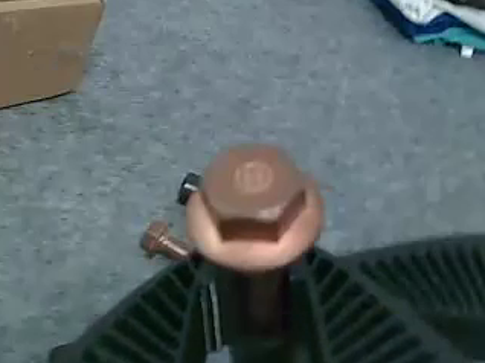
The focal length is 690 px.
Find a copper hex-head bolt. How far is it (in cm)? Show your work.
Position in the image: (256, 208)
Endpoints: (207, 169), (298, 255)
Span in the image = sqrt((298 - 207)^2 + (255 - 169)^2) = 125 px
Actual span: about 2.0 cm
Depth = focal length * actual span / span in the image = 690 * 2.0 / 125 = 11.0 cm
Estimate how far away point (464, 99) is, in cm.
64.2
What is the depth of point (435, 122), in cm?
58.4
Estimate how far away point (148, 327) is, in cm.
10.3
